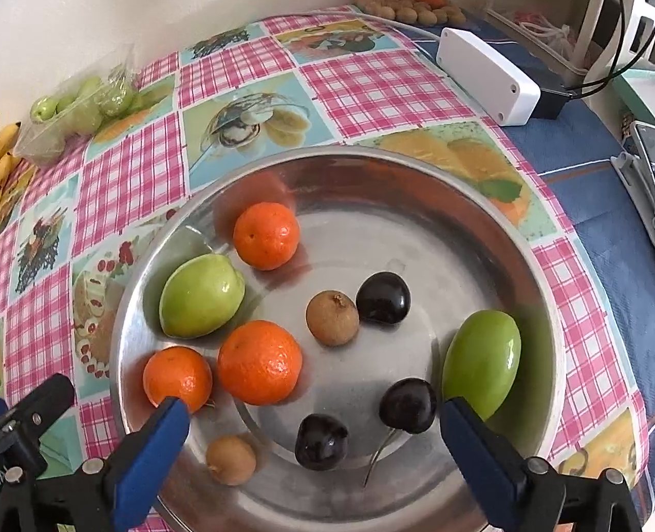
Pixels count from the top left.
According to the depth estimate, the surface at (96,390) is 15.9 cm from the camera.
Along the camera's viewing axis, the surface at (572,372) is 14.1 cm out.
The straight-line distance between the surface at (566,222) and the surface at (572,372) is 10.7 cm.
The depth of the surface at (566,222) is 18.1 cm.
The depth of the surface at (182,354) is 13.9 cm.
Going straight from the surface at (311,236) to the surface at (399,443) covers 12.6 cm.
